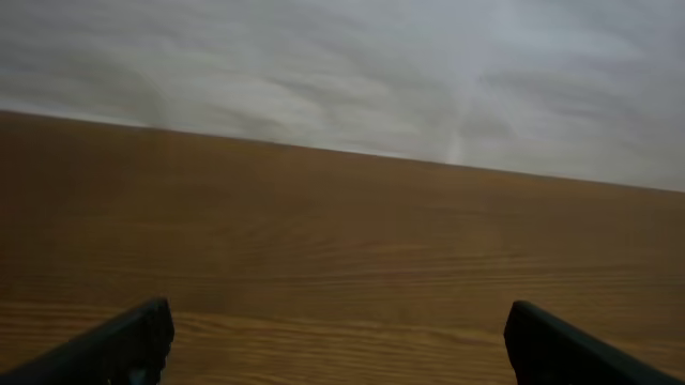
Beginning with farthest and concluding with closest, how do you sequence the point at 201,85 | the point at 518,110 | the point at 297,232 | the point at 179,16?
the point at 518,110, the point at 201,85, the point at 179,16, the point at 297,232

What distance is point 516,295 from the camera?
0.37 metres

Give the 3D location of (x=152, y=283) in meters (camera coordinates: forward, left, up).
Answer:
(0.316, 0.167, -0.083)

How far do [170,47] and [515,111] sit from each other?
59.3 centimetres

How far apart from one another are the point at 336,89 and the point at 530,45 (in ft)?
1.06

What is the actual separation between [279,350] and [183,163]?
0.35 meters

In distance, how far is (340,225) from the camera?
1.435 ft

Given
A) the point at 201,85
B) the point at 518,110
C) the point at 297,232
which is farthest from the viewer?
the point at 518,110

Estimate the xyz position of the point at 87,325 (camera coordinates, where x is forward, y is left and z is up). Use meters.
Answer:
(0.272, 0.196, -0.105)

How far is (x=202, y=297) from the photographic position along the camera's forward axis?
0.31 meters

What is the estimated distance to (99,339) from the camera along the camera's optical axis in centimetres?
7.3

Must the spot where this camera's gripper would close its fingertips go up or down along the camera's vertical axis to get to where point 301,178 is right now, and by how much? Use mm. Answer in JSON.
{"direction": "up", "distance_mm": 59}

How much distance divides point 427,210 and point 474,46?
286 millimetres

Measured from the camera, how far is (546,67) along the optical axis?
0.58 meters

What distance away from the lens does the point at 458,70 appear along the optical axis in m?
0.58

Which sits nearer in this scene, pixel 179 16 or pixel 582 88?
pixel 179 16

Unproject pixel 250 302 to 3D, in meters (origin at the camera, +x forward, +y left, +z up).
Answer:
(0.314, 0.076, -0.099)

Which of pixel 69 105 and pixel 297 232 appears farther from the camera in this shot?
pixel 69 105

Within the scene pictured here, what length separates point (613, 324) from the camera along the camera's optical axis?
1.157 feet

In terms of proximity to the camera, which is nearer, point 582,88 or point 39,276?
point 39,276

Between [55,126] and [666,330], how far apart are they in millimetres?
865

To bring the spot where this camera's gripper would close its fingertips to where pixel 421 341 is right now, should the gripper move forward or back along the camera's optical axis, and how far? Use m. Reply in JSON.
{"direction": "forward", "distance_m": 0.205}

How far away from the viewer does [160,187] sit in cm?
45.3

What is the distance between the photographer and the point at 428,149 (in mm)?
648

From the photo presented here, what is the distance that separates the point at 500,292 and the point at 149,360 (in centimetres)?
36.6

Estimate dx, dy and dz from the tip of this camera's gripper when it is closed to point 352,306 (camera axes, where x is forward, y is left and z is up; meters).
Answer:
(0.230, -0.017, -0.071)

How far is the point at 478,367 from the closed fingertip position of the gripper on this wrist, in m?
0.25
